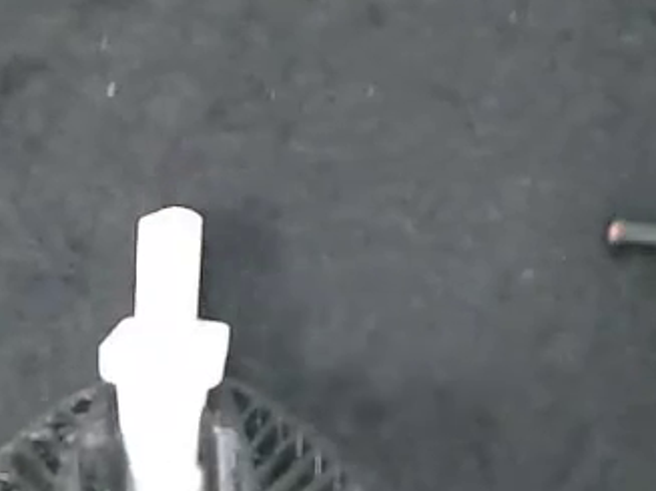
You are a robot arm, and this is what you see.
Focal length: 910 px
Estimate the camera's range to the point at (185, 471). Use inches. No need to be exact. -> 4 in
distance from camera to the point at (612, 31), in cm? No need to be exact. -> 13 cm
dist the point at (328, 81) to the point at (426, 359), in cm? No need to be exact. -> 4 cm
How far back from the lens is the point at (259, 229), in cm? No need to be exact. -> 12 cm
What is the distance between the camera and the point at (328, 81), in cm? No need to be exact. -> 13 cm
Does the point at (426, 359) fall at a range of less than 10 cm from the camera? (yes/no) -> no
